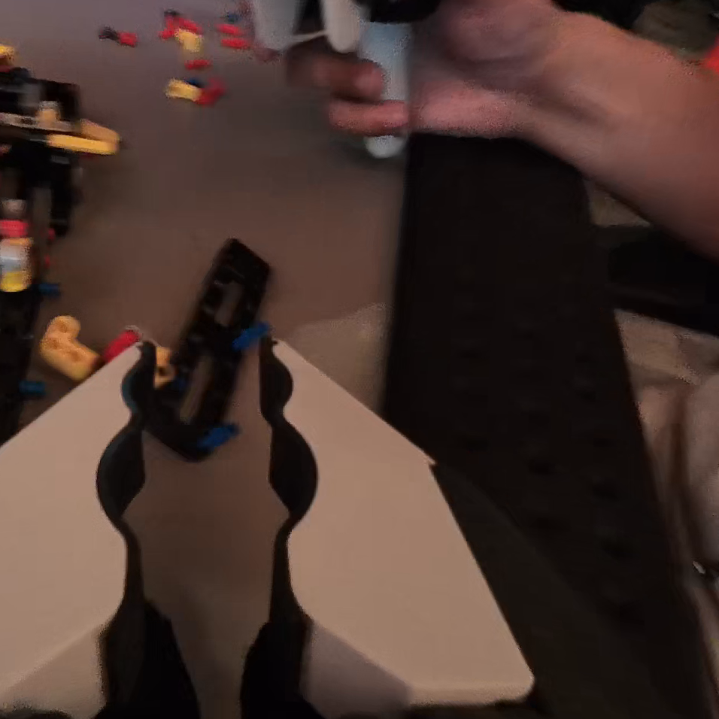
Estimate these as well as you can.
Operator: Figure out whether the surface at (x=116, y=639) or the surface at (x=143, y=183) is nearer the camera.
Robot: the surface at (x=116, y=639)
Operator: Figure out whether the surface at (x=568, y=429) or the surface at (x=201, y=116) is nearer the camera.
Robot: the surface at (x=568, y=429)
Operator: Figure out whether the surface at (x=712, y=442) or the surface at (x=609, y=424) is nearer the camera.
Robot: the surface at (x=609, y=424)
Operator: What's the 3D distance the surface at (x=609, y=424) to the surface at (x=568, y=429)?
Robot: 1.8 cm
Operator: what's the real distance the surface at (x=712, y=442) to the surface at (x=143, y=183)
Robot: 27.4 cm
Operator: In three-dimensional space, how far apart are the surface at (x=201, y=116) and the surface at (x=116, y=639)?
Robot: 33.1 cm
